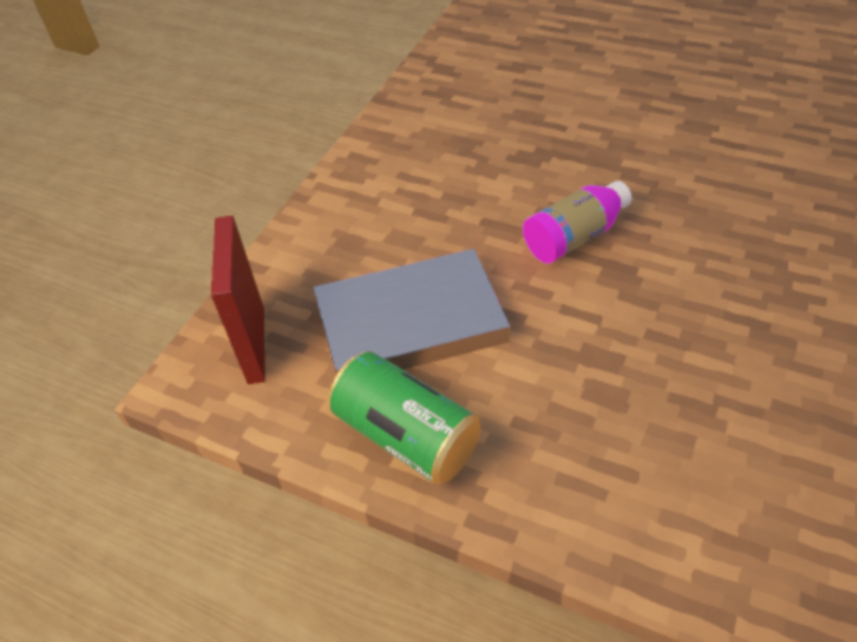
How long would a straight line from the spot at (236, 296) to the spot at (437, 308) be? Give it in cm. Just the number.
19.6
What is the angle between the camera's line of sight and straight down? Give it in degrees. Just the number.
40
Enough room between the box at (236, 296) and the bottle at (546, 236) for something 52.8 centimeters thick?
no
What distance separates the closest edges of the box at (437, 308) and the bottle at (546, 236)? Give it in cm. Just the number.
5.9
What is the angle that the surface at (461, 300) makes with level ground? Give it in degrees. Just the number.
0
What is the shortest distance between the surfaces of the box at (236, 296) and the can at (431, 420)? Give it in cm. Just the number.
8.5
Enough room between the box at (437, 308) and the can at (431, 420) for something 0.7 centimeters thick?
no
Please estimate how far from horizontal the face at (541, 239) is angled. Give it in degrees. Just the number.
89
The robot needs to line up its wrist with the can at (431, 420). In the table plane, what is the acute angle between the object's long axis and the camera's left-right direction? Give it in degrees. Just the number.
38
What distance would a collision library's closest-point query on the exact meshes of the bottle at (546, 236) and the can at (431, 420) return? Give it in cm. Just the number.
21.3
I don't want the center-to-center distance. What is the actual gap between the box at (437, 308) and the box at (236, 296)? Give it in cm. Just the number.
5.5
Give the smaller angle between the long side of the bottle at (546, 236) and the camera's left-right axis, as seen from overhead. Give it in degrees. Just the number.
35
